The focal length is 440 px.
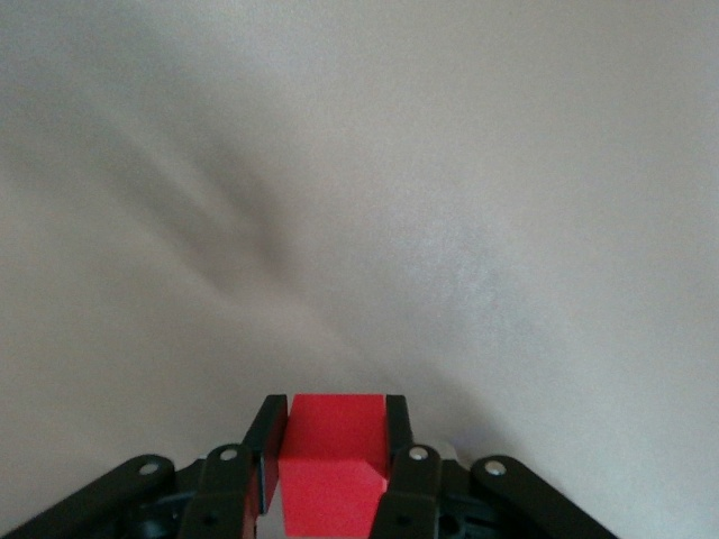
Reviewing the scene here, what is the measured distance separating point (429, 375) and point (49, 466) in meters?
0.246

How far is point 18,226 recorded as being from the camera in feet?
0.714

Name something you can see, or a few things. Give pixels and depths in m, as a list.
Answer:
- red cube [331, 450]: 0.140 m

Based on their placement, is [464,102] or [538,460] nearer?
[464,102]

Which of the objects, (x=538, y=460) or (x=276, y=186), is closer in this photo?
(x=276, y=186)

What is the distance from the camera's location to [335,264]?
0.248 metres

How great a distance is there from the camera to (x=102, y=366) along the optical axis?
0.825ft

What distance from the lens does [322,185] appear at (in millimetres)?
230

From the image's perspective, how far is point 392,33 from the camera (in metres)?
0.207

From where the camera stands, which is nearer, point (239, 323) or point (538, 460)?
point (239, 323)

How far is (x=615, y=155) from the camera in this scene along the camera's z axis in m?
0.245

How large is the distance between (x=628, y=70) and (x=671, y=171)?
6.7 cm

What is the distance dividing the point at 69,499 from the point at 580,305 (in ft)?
0.918

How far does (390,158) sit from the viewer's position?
0.230 m

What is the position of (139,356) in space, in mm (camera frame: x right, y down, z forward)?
(-130, 48, 252)

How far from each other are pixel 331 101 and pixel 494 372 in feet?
0.659

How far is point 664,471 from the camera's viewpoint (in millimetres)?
354

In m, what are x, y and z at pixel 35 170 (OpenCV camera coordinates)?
(-0.159, -0.050, 0.209)
